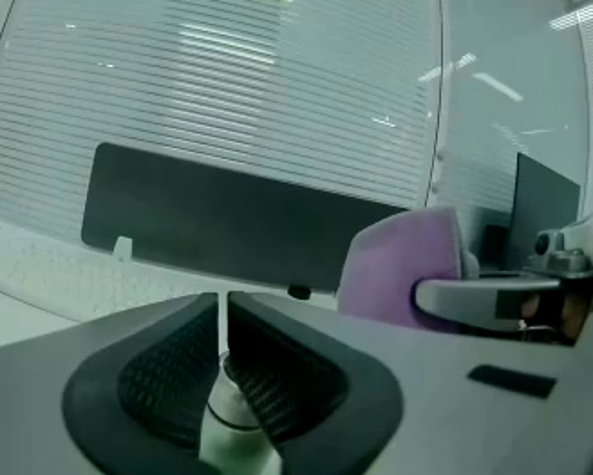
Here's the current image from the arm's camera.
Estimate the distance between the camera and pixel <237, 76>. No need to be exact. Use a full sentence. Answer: Pixel <237, 76> is at a depth of 22 inches.
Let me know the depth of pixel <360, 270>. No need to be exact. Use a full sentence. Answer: The range from the camera to pixel <360, 270> is 9 inches.
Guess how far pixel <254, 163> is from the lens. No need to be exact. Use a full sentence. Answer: From the look of it, pixel <254, 163> is 24 inches from the camera.
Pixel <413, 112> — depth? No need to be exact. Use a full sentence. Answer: Seen from the camera, pixel <413, 112> lies at a depth of 29 inches.
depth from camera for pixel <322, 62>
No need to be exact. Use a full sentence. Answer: The picture puts pixel <322, 62> at a depth of 24 inches.
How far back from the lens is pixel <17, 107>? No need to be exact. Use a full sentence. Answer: In camera coordinates, pixel <17, 107> has a depth of 15 inches.
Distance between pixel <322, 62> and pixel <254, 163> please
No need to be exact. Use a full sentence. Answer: The distance of pixel <322, 62> from pixel <254, 163> is about 13 inches.
